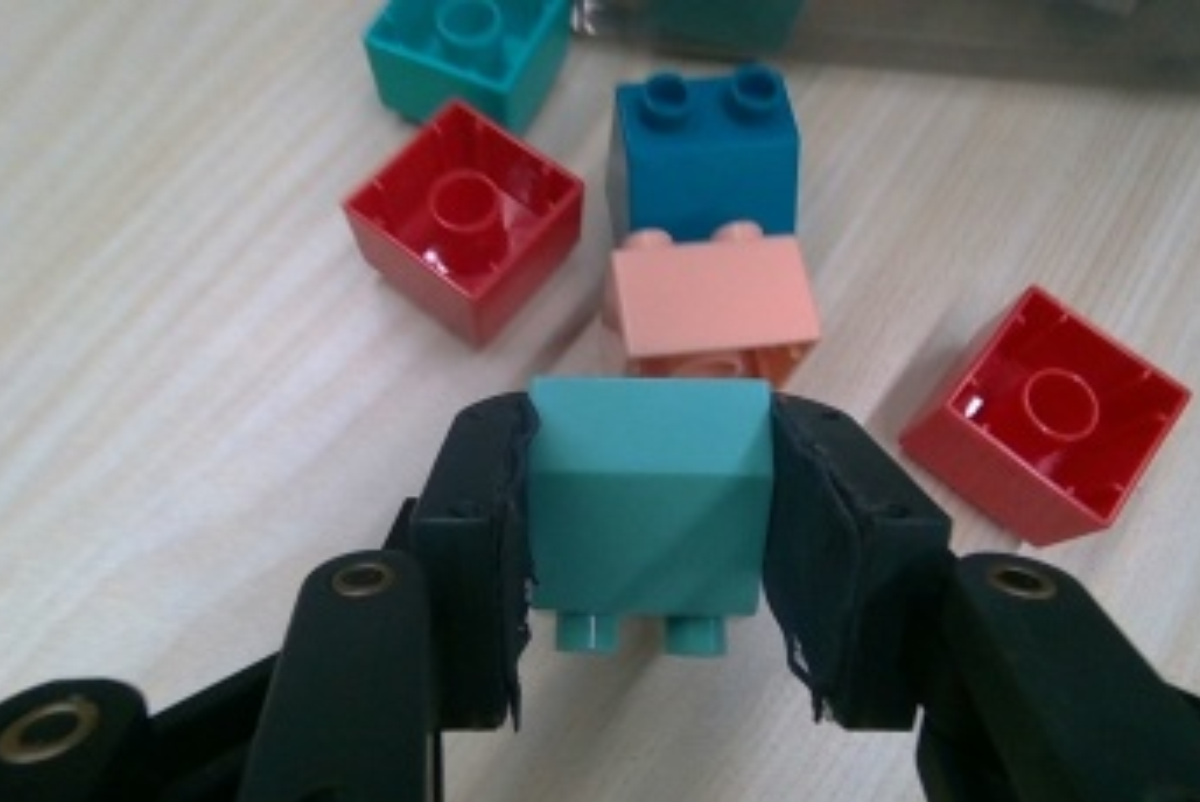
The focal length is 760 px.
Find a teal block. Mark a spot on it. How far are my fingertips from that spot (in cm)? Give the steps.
Where the fingertips would meet: at (648, 470), depth ≈ 11.4 cm
Teal block: at (648, 488), depth ≈ 8.8 cm
Forward = object depth - fingertip depth = 8.8 - 11.4 = -2.6 cm
Right of the fingertips ≈ -0.2 cm
Down from the fingertips ≈ 0.0 cm
Distance = √(forward² + right² + down²) = √((-2.6)² + (-0.2)² + 0.0²) = 2.6 cm
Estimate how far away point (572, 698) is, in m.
0.131
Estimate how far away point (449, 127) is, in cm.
14.5
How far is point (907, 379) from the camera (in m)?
0.153
